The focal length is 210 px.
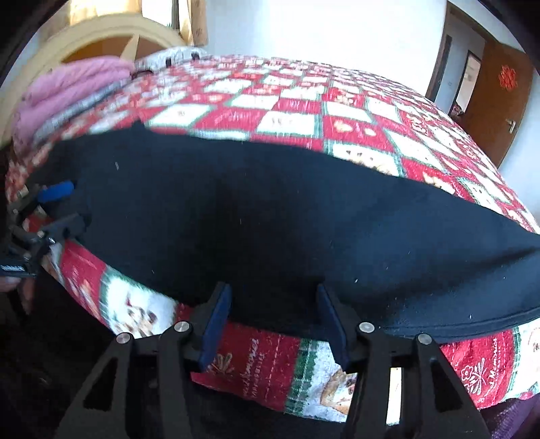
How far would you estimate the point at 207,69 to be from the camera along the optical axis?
0.588 metres

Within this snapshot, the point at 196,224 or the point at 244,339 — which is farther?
the point at 196,224

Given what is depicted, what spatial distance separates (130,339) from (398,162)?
0.272 meters

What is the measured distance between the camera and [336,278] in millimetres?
122

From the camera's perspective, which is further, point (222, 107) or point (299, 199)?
point (222, 107)

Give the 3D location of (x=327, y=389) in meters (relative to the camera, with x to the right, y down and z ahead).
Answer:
(0.033, 0.093, 0.094)

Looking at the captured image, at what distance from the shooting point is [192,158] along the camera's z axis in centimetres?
17.3

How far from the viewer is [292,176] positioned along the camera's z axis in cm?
15.8

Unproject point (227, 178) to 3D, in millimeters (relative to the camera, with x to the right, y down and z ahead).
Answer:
(-36, -43, 161)

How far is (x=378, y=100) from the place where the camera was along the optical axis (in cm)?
40.8

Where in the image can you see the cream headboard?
(111,34)

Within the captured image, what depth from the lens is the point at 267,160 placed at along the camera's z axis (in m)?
0.168

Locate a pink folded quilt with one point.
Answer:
[68, 88]

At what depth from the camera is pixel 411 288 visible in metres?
0.114

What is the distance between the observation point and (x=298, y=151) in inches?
6.86

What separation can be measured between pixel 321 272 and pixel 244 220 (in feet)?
0.205

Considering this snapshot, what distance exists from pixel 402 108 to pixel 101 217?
676mm

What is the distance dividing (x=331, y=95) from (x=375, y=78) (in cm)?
91.7

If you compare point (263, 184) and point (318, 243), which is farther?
point (263, 184)
